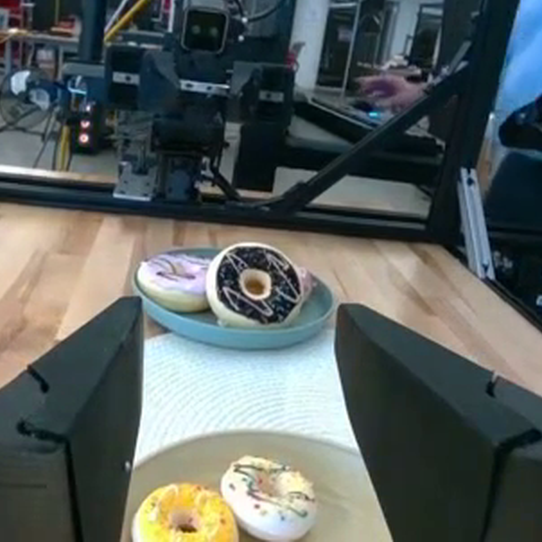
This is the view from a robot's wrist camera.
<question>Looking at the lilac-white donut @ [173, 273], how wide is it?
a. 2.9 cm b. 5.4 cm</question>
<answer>b</answer>
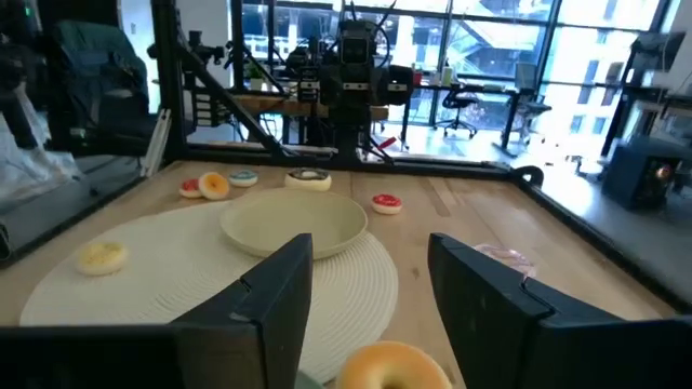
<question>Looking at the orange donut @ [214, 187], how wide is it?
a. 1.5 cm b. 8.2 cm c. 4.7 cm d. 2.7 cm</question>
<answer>c</answer>
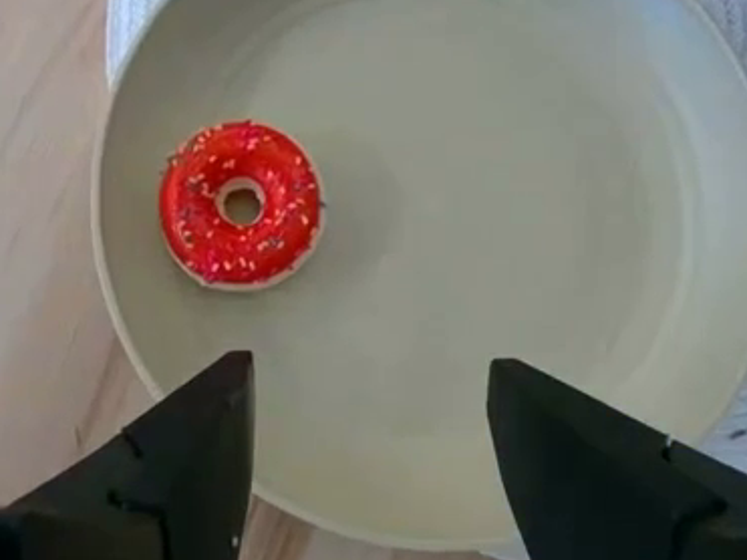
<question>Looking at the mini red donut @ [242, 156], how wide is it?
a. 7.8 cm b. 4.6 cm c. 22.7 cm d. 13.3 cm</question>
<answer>b</answer>
